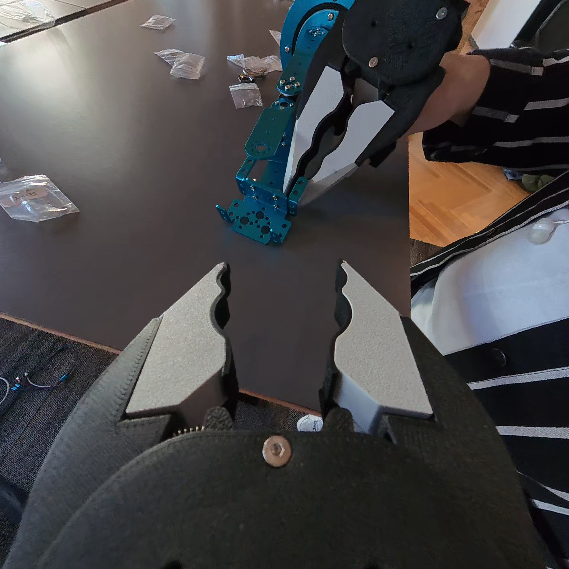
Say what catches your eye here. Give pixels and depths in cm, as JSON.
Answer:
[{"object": "striped shirt", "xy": [519, 348], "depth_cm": 17.6}, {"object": "dark table", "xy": [123, 154], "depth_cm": 24.9}]

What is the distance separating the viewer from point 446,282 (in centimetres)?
26.6

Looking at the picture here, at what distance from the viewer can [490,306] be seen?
20.4 centimetres

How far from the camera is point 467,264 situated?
0.817 ft

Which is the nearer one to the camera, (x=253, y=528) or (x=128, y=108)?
(x=253, y=528)

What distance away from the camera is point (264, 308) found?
0.181 meters

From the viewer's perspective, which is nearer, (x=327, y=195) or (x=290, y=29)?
(x=327, y=195)

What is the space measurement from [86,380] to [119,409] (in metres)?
1.349

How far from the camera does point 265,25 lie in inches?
19.89

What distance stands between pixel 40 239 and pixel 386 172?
0.345 metres

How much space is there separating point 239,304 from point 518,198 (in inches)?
119.89

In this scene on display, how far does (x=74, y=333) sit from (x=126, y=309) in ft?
0.104

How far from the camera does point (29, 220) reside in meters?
0.187

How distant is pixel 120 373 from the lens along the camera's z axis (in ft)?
0.232

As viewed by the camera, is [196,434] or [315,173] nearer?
[196,434]

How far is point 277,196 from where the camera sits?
20.1 centimetres

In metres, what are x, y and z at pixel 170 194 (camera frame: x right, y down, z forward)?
(-0.109, -0.086, 0.228)

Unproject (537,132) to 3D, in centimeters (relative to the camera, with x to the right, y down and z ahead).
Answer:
(24.6, -14.7, 23.1)
